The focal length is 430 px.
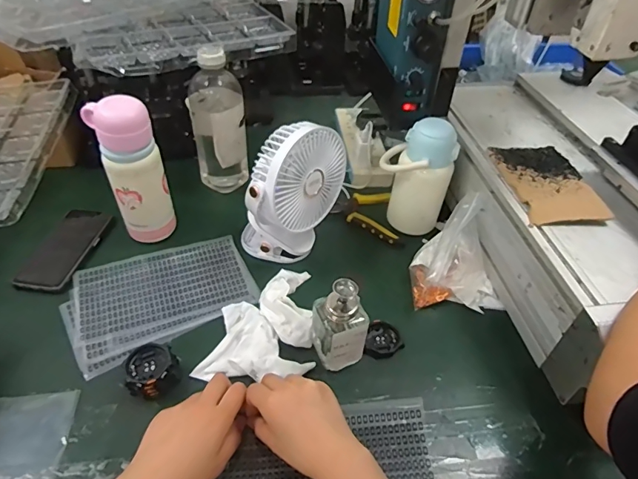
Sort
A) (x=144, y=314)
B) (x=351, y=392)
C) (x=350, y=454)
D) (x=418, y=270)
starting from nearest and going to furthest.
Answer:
1. (x=350, y=454)
2. (x=351, y=392)
3. (x=144, y=314)
4. (x=418, y=270)

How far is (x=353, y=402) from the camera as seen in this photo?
48.9 centimetres

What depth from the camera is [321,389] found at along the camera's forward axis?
1.407 ft

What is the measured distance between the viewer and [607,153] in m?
0.560

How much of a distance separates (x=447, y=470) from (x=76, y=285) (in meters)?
0.521

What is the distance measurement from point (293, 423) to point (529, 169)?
44.9 cm

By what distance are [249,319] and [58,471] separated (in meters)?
0.245

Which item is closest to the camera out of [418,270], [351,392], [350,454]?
[350,454]

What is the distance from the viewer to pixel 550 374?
0.491 meters

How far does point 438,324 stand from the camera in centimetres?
58.5

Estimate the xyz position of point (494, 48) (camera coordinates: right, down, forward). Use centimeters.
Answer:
(40.2, -43.7, 98.5)

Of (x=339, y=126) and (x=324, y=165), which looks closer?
(x=324, y=165)

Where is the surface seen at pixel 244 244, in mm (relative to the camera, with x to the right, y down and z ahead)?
(-117, 7, 672)

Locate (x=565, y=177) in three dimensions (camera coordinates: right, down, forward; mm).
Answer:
(330, -83, 574)

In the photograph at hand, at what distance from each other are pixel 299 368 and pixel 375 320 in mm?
121

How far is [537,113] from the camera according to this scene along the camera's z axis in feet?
2.384

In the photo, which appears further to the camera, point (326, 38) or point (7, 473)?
point (326, 38)

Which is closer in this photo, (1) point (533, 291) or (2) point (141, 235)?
(1) point (533, 291)

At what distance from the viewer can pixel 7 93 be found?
2.276 feet

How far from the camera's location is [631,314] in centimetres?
39.3

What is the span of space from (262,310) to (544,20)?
506 millimetres

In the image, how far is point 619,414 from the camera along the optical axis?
34.0 cm

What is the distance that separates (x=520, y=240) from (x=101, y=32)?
622mm
